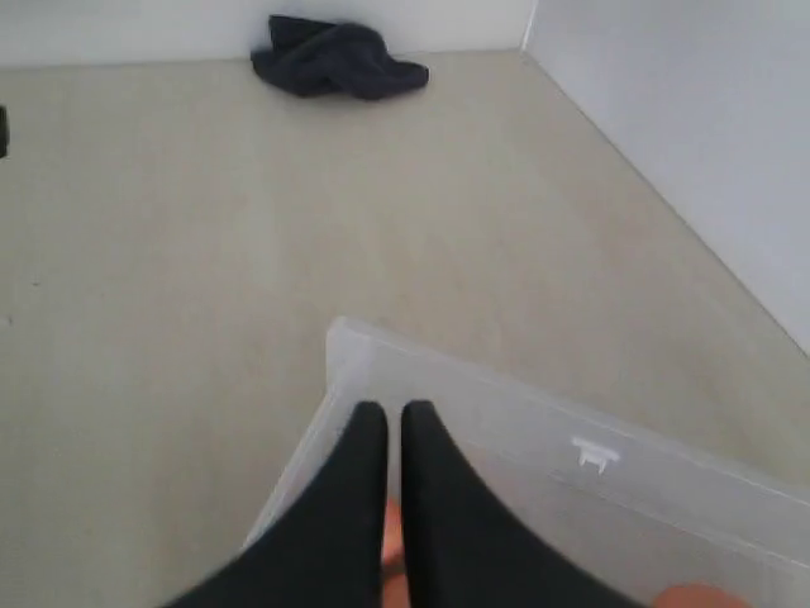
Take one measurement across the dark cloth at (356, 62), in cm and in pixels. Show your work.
Physical size ≈ 22.5 cm
Edge pixels: (252, 52), (428, 70)
Size in the image = √((428 - 252)² + (70 - 52)²) = 177 px
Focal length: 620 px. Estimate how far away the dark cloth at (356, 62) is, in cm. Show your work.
Depth = focal length · physical size / size in the image = 620 · 22.5 / 177 = 78.8 cm
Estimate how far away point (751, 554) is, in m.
0.38
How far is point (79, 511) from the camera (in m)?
0.36
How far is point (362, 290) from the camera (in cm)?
51.8
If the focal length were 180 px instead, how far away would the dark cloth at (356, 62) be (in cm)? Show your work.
Depth = focal length · physical size / size in the image = 180 · 22.5 / 177 = 22.9 cm
